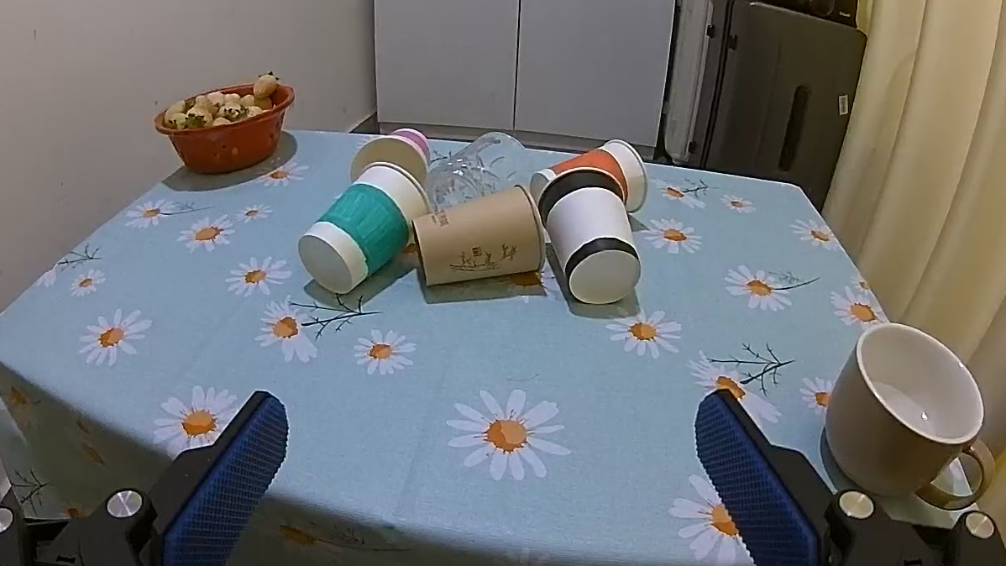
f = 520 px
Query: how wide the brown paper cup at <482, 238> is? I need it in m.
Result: 0.06m
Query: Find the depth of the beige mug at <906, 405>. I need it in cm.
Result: 25cm
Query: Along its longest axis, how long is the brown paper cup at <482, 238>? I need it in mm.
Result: 89mm
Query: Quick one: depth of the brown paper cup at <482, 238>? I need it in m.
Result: 0.37m
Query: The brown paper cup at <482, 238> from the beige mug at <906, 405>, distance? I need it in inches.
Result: 13in
